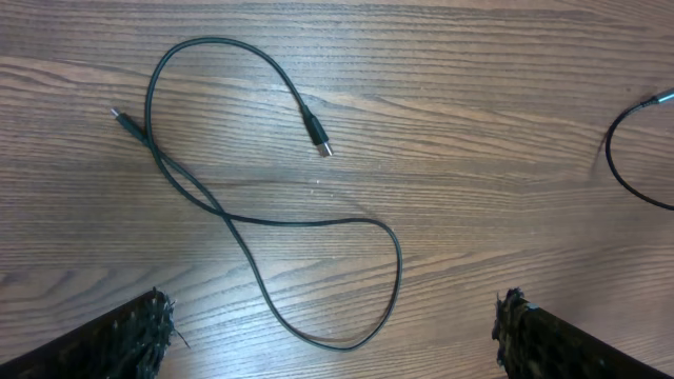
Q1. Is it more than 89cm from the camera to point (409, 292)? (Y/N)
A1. N

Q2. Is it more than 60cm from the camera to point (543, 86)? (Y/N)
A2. N

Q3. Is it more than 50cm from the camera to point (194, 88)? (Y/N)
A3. N

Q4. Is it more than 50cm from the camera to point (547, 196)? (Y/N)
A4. N

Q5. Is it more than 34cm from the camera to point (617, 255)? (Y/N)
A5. Y

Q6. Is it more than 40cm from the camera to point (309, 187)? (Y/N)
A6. N

